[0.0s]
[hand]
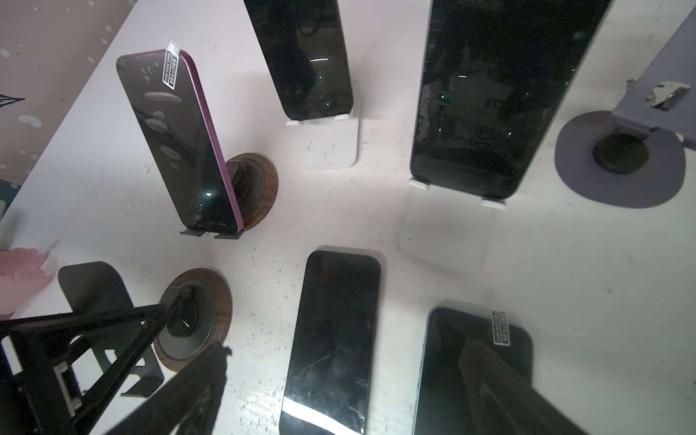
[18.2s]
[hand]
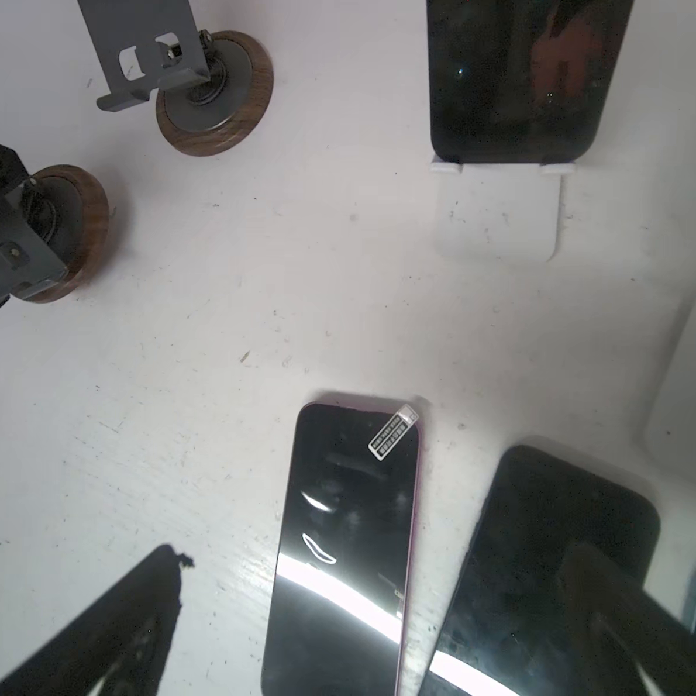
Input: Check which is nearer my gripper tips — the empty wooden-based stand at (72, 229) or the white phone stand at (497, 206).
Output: the white phone stand
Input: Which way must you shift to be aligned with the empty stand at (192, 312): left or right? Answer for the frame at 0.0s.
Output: left
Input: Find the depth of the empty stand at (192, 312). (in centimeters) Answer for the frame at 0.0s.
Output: 24.6cm
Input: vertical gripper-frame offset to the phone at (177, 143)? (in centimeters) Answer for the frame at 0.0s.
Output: 4.6cm up
